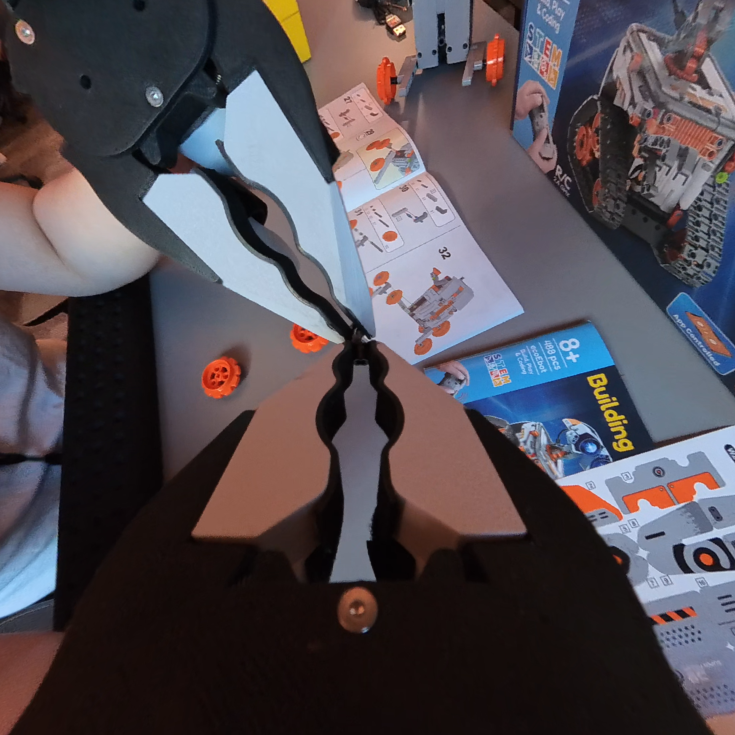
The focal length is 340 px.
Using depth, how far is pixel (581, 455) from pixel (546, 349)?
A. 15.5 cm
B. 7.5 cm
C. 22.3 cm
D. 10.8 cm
B

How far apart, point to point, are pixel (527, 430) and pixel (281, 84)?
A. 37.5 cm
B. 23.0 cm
B

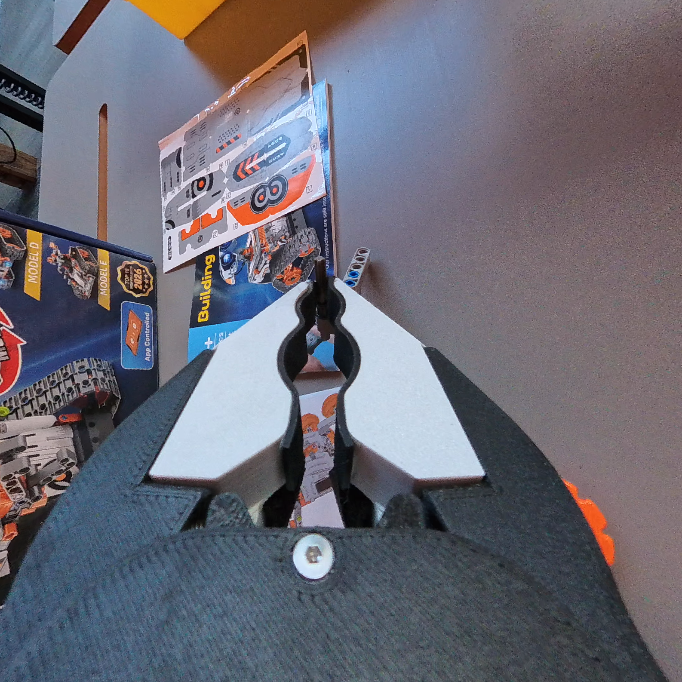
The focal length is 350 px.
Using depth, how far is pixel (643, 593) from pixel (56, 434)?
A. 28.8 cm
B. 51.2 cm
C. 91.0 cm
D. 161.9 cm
A

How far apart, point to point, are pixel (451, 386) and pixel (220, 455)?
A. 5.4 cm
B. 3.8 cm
A

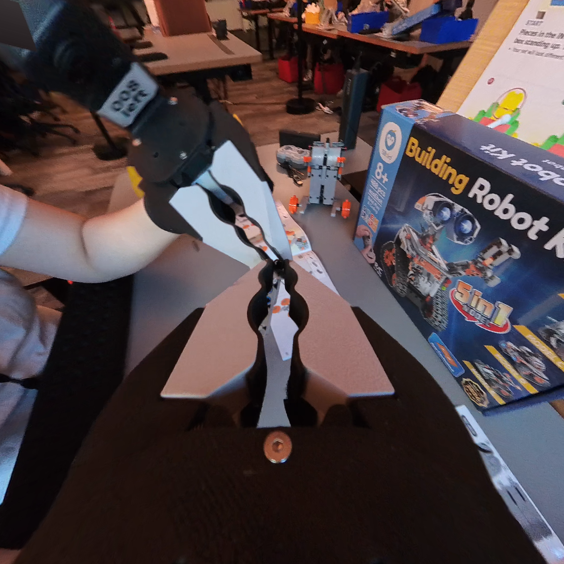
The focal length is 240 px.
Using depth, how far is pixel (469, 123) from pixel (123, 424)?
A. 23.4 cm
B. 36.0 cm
B

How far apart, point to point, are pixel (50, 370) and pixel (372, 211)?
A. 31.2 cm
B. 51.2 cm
B

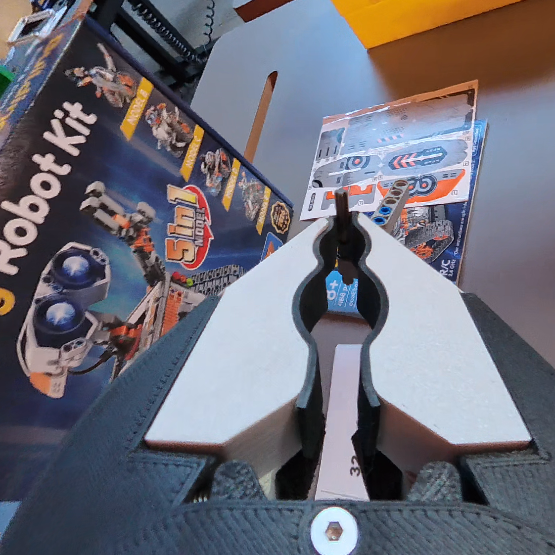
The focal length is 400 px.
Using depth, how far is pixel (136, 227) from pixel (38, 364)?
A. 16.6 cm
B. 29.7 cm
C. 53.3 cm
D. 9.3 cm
D

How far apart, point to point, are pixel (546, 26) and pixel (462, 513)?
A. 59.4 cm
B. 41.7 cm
B

